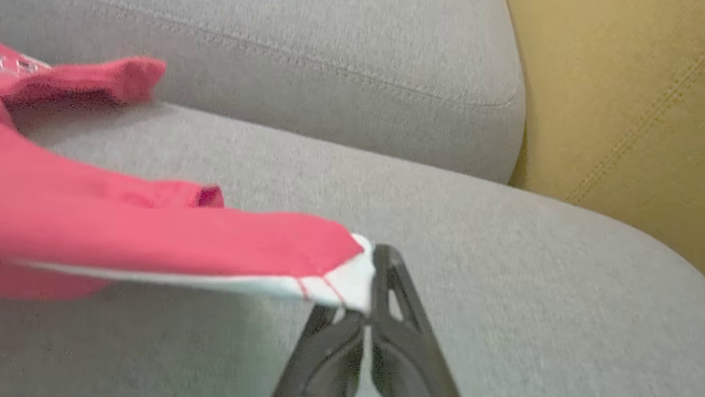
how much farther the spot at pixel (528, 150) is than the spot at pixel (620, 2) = 3.0 in
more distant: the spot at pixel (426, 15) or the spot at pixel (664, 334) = The spot at pixel (426, 15)
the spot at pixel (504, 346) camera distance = 8.1 in
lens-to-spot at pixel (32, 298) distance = 6.4 in
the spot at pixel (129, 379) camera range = 6.0 in
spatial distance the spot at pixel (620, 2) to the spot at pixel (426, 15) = 6.5 in
